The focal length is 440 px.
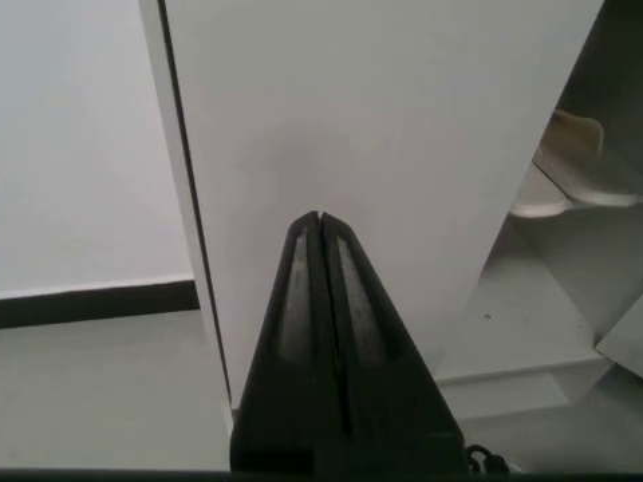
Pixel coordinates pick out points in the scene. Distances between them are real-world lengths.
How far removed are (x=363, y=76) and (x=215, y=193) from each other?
111mm

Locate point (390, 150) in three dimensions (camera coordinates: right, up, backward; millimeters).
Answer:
(43, 57, -284)

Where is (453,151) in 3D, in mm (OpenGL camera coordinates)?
(86, 59, -298)

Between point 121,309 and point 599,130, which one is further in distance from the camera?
point 121,309

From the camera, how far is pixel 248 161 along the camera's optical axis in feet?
0.858

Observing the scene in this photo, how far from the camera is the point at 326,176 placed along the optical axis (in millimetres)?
284

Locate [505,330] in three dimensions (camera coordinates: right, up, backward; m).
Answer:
(0.245, -0.120, -0.609)

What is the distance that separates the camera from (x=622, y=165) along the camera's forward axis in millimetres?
533

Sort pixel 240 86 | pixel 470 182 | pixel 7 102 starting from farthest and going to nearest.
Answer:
pixel 7 102
pixel 470 182
pixel 240 86

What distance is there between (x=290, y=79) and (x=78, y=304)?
2.035 feet

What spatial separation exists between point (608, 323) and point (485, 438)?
22.8 centimetres

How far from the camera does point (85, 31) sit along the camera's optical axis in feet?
1.463

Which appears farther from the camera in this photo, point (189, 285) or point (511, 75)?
point (189, 285)

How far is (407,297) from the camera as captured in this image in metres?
0.397

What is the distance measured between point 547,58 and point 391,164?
0.106 m

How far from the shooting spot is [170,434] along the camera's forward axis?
23.64 inches

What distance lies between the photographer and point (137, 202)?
59.9cm

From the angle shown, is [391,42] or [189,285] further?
[189,285]

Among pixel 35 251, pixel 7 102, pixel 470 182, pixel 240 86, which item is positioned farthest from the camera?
pixel 35 251

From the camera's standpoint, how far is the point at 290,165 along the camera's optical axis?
27.2 cm

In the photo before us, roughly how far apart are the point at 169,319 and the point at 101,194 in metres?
0.251

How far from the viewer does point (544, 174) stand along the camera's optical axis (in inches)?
19.12

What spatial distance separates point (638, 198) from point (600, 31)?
0.739ft
